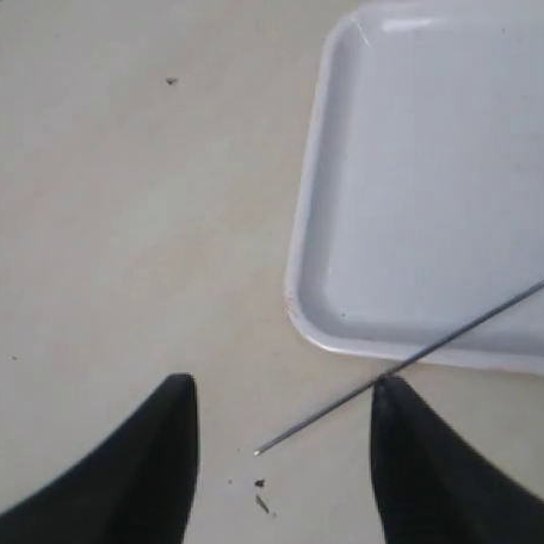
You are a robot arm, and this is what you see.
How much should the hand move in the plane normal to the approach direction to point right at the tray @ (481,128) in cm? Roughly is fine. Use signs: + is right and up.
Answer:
[9, 3]
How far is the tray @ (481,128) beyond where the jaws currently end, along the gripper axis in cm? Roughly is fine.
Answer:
18
